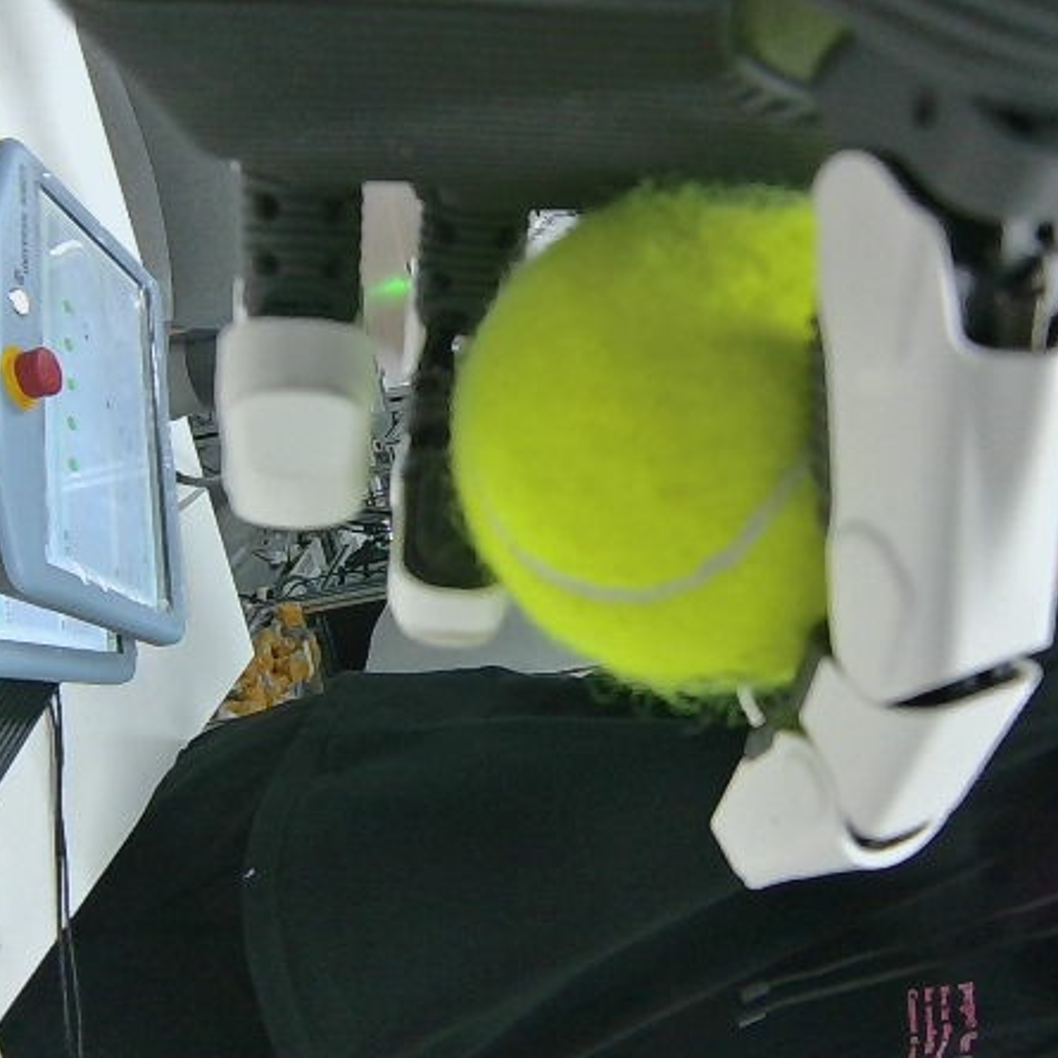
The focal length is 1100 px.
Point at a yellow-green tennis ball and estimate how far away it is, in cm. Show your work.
Location: (638, 498)
Opposite edges: (629, 196), (644, 683)
Span in pixels = sqrt((644 - 629)^2 + (683 - 196)^2) = 487 px
Real span ≈ 5.1 cm
Distance = focal length * real span / span in pixels = 1100 * 5.1 / 487 = 11.5 cm
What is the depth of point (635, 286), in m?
0.107
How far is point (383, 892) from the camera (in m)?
0.760
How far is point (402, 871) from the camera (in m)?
0.765
